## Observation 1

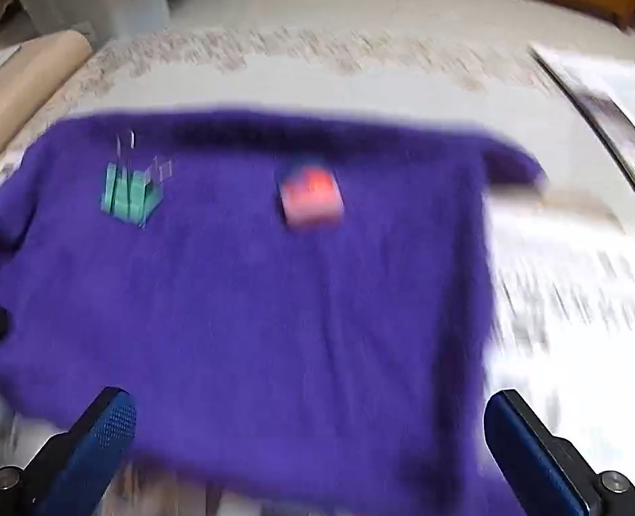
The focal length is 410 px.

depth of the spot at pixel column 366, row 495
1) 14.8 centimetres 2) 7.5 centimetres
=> 1) 14.8 centimetres
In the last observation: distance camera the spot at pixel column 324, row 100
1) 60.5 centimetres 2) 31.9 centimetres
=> 2) 31.9 centimetres
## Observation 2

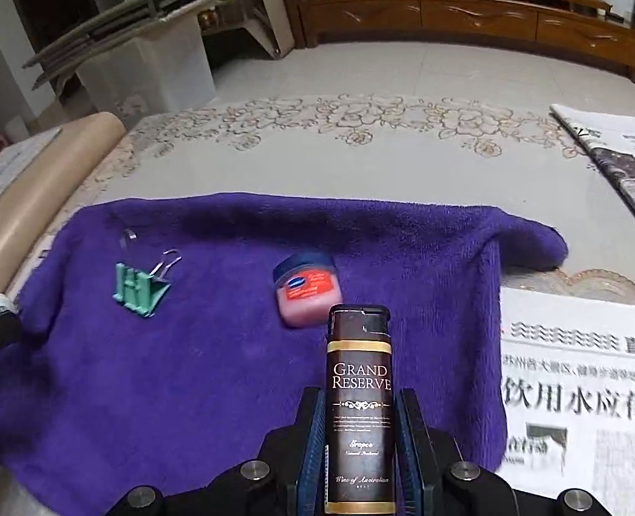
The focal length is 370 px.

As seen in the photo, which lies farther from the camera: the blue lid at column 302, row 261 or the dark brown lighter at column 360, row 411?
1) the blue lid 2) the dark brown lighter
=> 1) the blue lid
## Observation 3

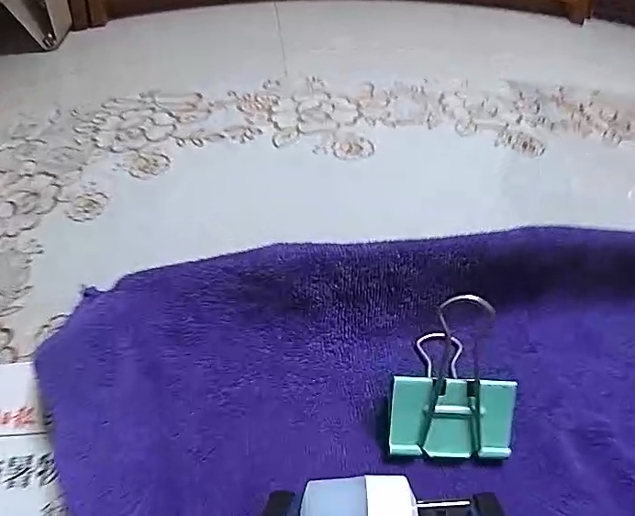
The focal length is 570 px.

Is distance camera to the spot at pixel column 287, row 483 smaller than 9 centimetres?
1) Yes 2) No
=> 2) No
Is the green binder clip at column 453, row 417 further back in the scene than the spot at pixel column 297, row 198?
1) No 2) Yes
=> 1) No
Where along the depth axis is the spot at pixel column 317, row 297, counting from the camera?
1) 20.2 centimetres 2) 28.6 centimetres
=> 1) 20.2 centimetres
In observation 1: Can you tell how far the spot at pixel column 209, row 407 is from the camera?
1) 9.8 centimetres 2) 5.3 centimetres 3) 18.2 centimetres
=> 3) 18.2 centimetres
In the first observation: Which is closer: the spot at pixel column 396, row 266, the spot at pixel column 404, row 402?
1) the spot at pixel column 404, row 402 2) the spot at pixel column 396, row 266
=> 1) the spot at pixel column 404, row 402
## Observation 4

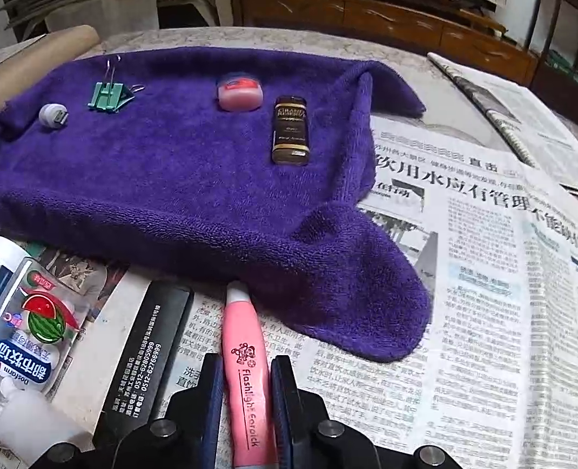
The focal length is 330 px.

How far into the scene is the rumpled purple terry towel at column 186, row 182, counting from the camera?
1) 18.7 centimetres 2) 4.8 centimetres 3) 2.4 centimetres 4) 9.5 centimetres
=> 1) 18.7 centimetres
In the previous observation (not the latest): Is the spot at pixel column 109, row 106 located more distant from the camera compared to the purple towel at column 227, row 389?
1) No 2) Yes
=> 2) Yes
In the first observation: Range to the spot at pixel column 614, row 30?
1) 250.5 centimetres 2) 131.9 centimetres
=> 2) 131.9 centimetres
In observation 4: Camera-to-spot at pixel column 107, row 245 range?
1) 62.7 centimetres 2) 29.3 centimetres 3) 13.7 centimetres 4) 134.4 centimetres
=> 3) 13.7 centimetres
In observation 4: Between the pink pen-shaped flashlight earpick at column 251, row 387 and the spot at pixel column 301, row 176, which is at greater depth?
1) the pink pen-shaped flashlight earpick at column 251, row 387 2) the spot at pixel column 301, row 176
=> 2) the spot at pixel column 301, row 176
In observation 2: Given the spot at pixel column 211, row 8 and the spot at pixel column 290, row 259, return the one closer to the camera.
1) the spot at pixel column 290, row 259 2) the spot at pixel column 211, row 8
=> 1) the spot at pixel column 290, row 259
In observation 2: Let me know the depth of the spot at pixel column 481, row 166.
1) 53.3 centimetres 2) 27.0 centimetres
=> 2) 27.0 centimetres
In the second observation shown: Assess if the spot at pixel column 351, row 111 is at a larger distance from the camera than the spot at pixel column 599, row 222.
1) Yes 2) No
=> 1) Yes
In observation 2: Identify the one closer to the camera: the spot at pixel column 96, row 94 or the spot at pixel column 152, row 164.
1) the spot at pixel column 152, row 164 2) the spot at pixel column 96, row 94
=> 1) the spot at pixel column 152, row 164
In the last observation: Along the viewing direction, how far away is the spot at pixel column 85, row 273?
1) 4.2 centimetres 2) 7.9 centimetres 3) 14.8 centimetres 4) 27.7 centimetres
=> 3) 14.8 centimetres
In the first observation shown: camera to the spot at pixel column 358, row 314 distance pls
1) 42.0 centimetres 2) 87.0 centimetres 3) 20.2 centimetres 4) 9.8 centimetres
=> 3) 20.2 centimetres
